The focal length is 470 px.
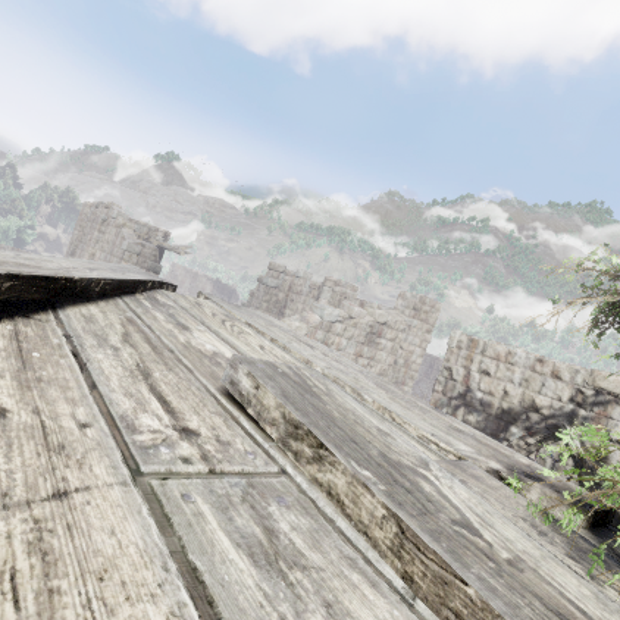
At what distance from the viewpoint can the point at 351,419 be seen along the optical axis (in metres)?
2.09

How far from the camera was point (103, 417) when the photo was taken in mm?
1629

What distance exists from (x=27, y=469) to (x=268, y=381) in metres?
1.06

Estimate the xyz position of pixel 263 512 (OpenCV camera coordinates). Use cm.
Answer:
(-15, 62, 147)

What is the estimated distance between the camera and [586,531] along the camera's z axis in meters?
2.40

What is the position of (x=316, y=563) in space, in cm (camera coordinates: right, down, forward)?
(1, 69, 134)

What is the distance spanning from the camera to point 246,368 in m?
2.15

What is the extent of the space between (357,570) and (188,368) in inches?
56.0

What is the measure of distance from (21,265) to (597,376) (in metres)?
10.7

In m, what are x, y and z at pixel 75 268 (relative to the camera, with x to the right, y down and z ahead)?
(-1.67, -0.29, 3.14)

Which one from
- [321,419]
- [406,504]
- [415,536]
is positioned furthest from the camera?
[321,419]

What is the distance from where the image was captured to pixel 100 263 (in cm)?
398

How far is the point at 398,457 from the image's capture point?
1.90 metres

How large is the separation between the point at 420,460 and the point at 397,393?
150 centimetres

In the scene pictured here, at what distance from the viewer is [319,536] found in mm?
1467

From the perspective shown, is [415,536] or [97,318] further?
[97,318]

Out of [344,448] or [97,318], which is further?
[97,318]

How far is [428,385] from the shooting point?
5869cm

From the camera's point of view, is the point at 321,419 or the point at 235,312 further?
the point at 235,312

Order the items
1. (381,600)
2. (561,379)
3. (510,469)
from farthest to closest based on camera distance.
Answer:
(561,379)
(510,469)
(381,600)

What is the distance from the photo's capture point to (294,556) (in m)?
1.33

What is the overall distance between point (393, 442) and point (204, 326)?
1954mm

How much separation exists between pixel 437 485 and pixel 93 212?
98.8 feet
